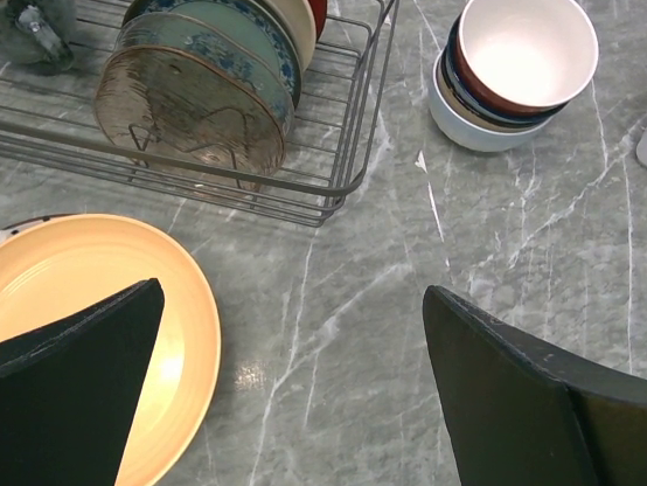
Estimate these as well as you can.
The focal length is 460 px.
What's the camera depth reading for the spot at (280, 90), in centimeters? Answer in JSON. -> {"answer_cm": 34.0}
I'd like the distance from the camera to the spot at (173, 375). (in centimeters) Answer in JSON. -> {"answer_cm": 32.8}
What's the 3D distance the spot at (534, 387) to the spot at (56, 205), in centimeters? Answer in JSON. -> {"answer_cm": 42.2}
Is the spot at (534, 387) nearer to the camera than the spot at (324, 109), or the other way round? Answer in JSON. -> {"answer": "spot at (534, 387)"}
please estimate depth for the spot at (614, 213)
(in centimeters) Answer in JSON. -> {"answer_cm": 45.5}
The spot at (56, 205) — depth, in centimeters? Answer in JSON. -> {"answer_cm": 39.4}
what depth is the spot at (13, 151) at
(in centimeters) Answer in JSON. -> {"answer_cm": 40.9}
